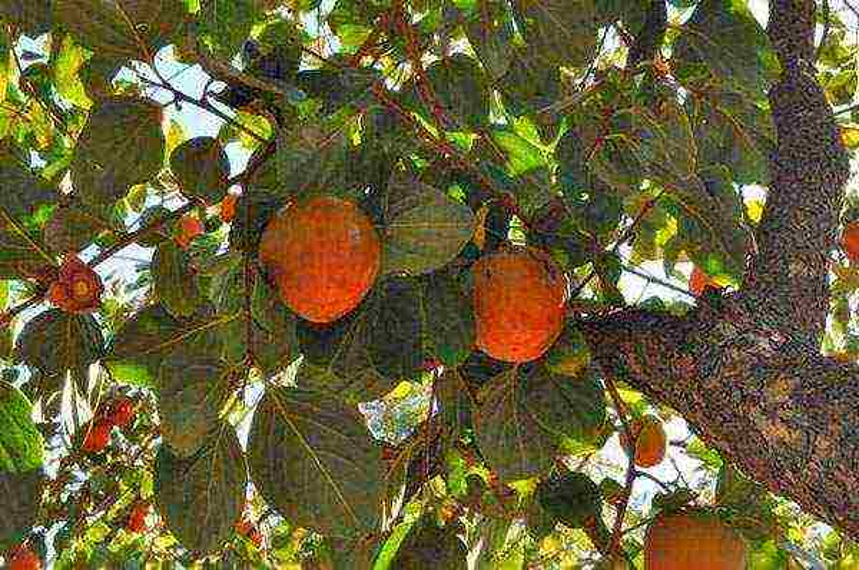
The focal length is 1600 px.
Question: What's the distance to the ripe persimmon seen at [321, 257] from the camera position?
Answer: roughly 909 mm

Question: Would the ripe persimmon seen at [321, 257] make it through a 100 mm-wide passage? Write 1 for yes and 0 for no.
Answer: 1

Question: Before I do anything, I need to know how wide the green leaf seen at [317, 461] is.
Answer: roughly 74 mm

